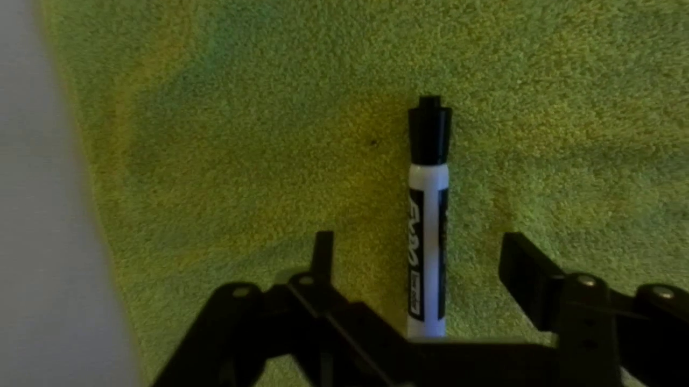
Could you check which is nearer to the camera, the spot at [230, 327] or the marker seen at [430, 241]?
the spot at [230, 327]

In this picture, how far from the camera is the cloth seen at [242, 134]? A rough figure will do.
approx. 0.19 m

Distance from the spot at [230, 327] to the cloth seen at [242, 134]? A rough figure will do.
approx. 0.12 m

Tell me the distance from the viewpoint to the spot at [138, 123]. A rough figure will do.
approx. 0.20 m

